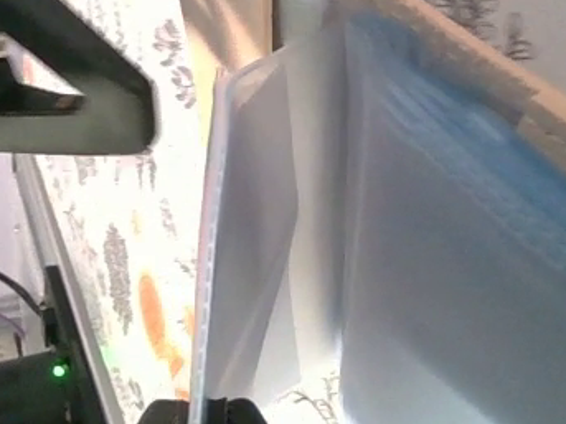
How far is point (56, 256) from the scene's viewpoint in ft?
1.798

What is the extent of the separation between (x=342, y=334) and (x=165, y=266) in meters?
0.144

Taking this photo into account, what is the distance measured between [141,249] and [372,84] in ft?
0.709

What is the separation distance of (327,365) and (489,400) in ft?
0.176

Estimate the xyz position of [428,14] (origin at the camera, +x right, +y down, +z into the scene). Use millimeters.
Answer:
(24, -33, 120)

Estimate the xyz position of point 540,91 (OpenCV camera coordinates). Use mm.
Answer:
(37, -17, 106)

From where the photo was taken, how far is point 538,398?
114 millimetres

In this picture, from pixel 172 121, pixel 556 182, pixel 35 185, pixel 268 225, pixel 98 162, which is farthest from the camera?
pixel 35 185

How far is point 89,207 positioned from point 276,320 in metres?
0.295

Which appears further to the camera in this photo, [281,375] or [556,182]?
[281,375]

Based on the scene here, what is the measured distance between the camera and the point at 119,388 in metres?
0.408

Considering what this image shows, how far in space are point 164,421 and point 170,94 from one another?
0.613 feet

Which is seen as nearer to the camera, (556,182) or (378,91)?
(556,182)

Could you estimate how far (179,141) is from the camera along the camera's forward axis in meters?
0.254

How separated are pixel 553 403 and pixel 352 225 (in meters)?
0.051

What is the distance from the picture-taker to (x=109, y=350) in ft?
1.375

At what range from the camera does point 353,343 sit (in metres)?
0.158

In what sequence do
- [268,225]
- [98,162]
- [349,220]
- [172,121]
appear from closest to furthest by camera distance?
[268,225] → [349,220] → [172,121] → [98,162]

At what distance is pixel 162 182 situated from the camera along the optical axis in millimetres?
278

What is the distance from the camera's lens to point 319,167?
0.447 ft

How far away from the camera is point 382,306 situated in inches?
5.68

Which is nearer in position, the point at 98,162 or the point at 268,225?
the point at 268,225

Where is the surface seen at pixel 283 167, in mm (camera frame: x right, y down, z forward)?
(0, -8, 125)
